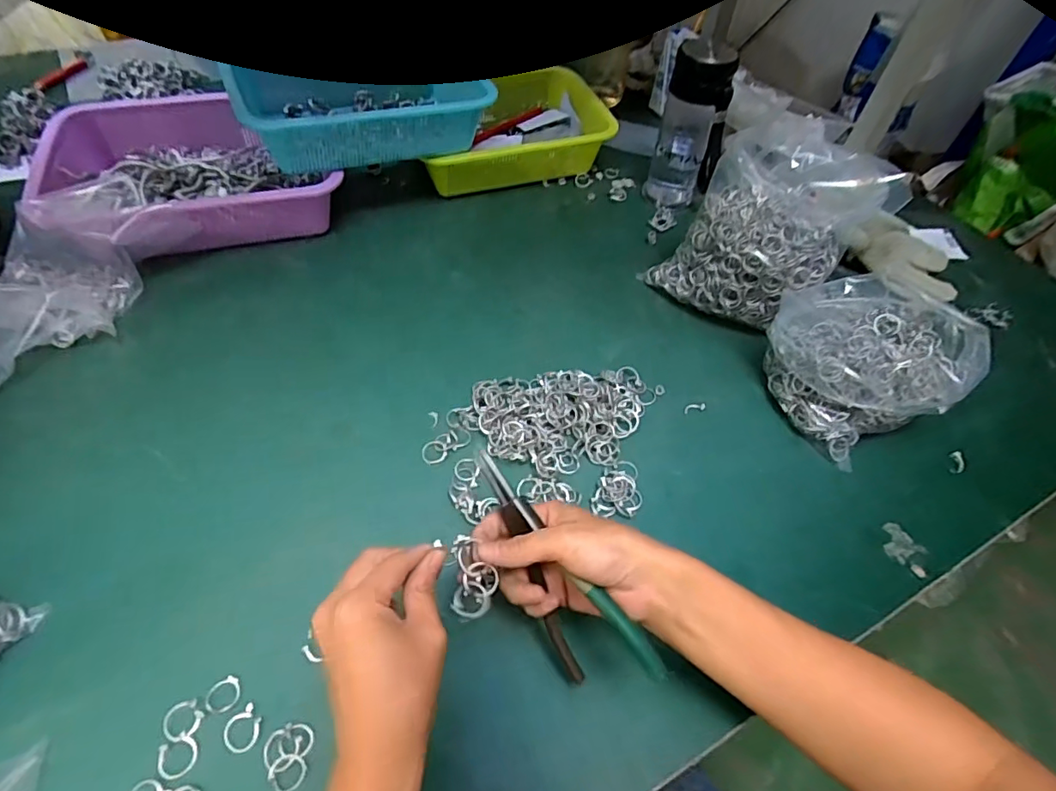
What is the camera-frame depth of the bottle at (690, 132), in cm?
66.2
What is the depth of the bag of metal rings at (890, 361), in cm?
51.3
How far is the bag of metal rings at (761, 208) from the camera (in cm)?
57.0
